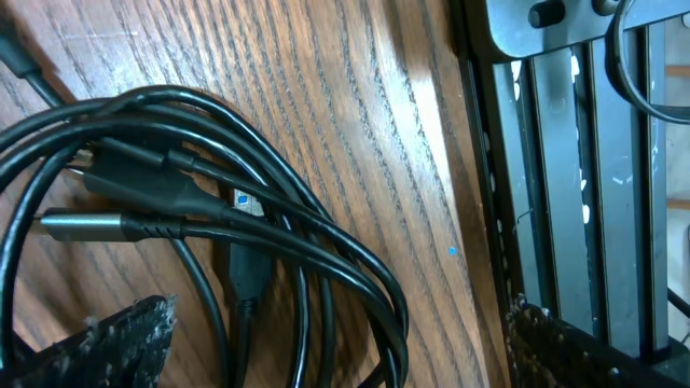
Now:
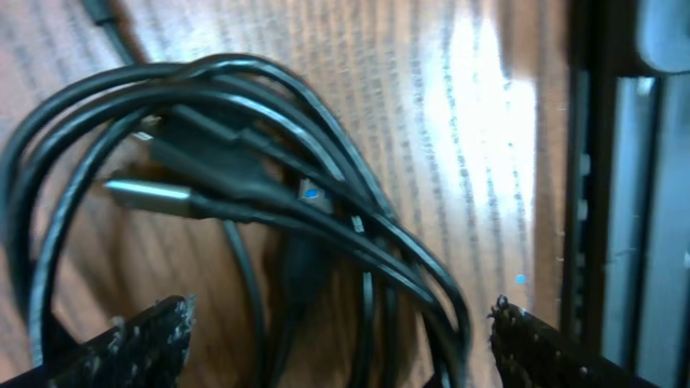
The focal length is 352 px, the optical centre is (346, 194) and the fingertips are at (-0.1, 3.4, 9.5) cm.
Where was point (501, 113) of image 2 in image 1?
[405, 106]
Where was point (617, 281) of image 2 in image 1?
[526, 239]
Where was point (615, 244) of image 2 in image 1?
[515, 208]
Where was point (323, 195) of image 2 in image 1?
[253, 201]
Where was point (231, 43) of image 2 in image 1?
[150, 77]
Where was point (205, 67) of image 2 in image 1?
[127, 100]
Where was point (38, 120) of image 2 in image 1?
out of view
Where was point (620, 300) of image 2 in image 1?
[533, 255]
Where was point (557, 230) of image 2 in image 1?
[477, 202]
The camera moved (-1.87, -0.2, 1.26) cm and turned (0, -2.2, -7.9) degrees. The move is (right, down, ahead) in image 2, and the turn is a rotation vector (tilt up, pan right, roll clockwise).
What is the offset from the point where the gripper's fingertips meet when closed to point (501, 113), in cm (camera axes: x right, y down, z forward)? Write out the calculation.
Same point in image 1: (405, 106)
Lens distortion: small
Without the rotation = (405, 106) rotated by (0, 2.2, 7.9) degrees = (431, 115)
Shift in x = 431 - 501 = -70 px
Pixels from centre = 431 - 346 = 85 px
Depth = (focal length * move right - pixels from centre * move ahead) / shift = (352 * (-1.87) - 85 * 1.26) / (-70) = (-658.24 - 107.1) / (-70) = -765.34 / (-70) = 10.9 cm
Right of the camera = (x - centre x) * depth / focal length = (501 - 346) * 10.9 / 352 = 4.8 cm
Down from the camera = (y - centre y) * depth / focal length = (113 - 194) * 10.9 / 352 = -2.5 cm
Offset = (right, down, depth) - fingertips = (4.8, -2.5, 10.9) - (-0.1, 3.4, 9.5) = (4.9, -5.9, 1.4) cm
If I closed now, would that point be between the fingertips? no
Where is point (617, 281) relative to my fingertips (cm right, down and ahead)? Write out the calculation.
Same point in image 1: (526, 239)
Lens distortion: small
Without the rotation = (526, 239) rotated by (0, 2.2, 7.9) degrees = (535, 266)
Shift in x = 535 - 617 = -82 px
Pixels from centre = 535 - 346 = 189 px
Depth = (focal length * move right - pixels from centre * move ahead) / shift = (352 * (-1.87) - 189 * 1.26) / (-82) = (-658.24 - 238.14) / (-82) = -896.38 / (-82) = 10.9 cm
Right of the camera = (x - centre x) * depth / focal length = (617 - 346) * 10.9 / 352 = 8.4 cm
Down from the camera = (y - centre y) * depth / focal length = (281 - 194) * 10.9 / 352 = 2.7 cm
Offset = (right, down, depth) - fingertips = (8.4, 2.7, 10.9) - (-0.1, 3.4, 9.5) = (8.5, -0.7, 1.4) cm
If I closed now, would that point be between the fingertips? no
